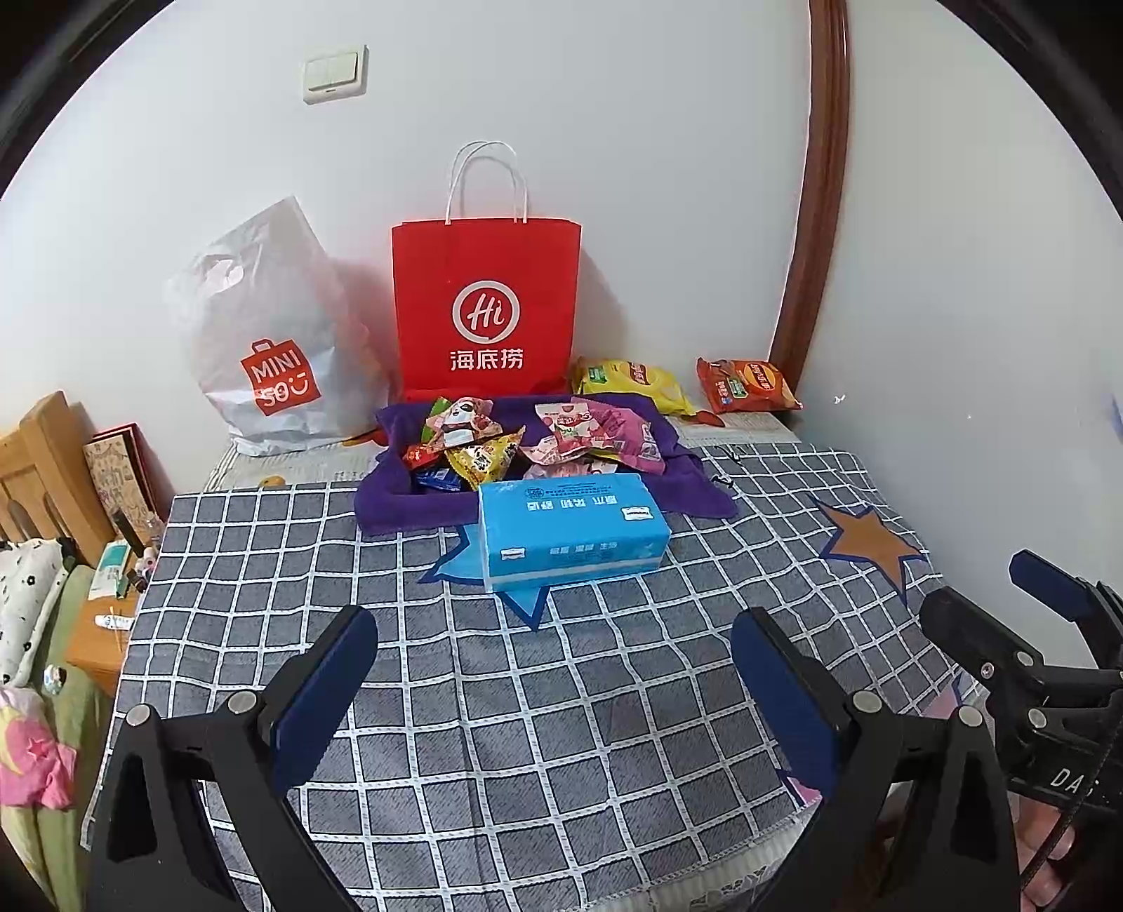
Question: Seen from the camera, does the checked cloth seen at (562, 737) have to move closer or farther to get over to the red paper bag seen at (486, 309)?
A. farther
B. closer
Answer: A

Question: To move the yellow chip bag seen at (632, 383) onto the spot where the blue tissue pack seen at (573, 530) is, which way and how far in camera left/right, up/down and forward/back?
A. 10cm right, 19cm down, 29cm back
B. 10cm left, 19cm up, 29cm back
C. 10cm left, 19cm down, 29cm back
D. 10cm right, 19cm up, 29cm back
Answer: C

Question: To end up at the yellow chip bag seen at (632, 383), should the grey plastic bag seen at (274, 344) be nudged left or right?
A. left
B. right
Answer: B

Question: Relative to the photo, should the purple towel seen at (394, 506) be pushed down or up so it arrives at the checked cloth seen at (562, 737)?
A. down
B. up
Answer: A

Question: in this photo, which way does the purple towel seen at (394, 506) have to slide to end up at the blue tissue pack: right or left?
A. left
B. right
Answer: B

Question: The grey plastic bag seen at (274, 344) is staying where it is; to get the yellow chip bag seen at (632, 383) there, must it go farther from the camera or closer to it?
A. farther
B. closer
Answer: B

